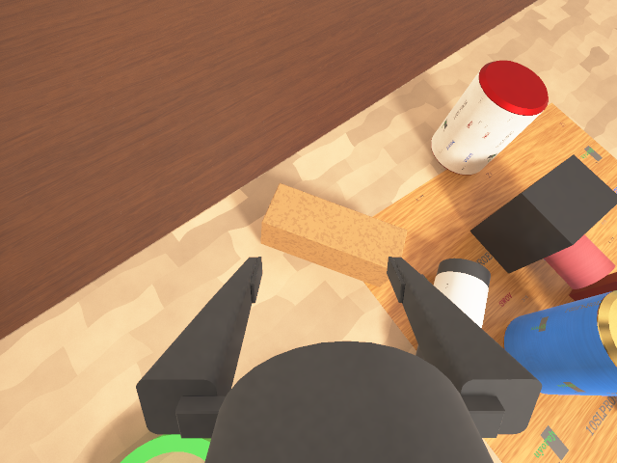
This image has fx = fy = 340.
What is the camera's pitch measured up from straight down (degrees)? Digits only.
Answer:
26
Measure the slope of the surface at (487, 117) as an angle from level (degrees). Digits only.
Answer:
90
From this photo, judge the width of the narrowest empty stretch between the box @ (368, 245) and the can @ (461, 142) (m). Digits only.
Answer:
0.14
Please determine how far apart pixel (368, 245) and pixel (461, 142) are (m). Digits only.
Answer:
0.18
